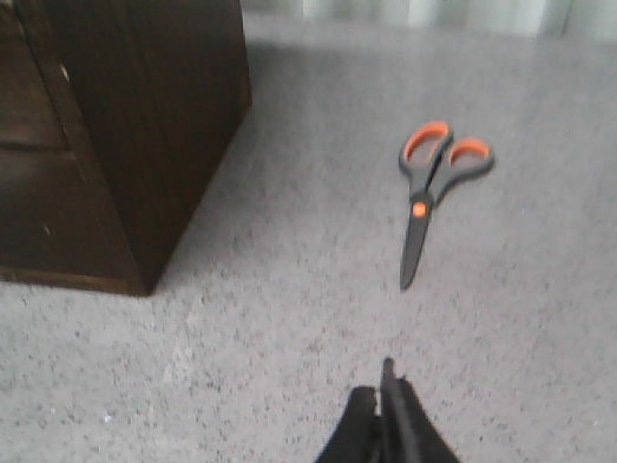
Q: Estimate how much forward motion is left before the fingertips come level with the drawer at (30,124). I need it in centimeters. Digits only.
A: 19.1
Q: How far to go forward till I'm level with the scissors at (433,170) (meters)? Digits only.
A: 0.387
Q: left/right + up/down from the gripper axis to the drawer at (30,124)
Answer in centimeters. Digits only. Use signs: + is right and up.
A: [-17.1, 3.7]
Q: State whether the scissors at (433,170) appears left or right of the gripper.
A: right
